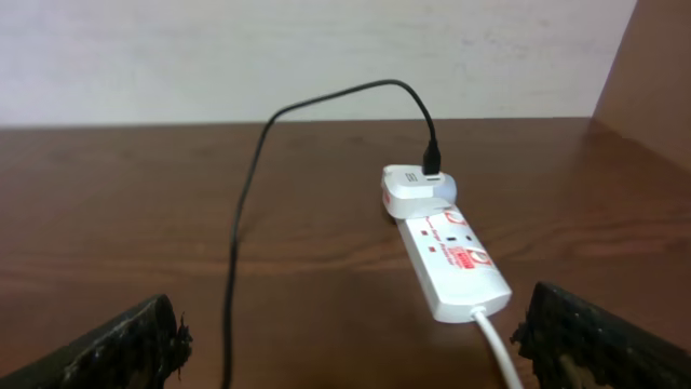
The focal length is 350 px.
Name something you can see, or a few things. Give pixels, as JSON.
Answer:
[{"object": "cable", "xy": [238, 216]}]

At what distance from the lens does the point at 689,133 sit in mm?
486

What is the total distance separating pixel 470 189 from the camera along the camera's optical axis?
0.44 meters

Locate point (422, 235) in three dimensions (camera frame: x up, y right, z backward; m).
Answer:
(-0.039, 0.075, -0.325)

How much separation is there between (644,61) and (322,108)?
508 millimetres

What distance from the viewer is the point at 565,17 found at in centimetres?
54.8

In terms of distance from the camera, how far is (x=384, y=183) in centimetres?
35.3

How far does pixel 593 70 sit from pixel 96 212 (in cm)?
77.4

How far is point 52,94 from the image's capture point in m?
0.54

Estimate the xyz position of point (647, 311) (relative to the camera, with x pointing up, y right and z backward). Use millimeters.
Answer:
(-99, 254, -289)

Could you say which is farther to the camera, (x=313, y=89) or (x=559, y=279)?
(x=313, y=89)

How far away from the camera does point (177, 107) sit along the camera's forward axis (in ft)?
1.88

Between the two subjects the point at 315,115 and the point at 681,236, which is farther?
the point at 315,115

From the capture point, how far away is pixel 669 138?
20.13 inches

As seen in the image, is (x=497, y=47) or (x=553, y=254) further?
(x=497, y=47)

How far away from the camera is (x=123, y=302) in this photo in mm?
284

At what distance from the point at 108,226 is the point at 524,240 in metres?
0.43

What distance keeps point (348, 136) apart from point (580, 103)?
0.44 m
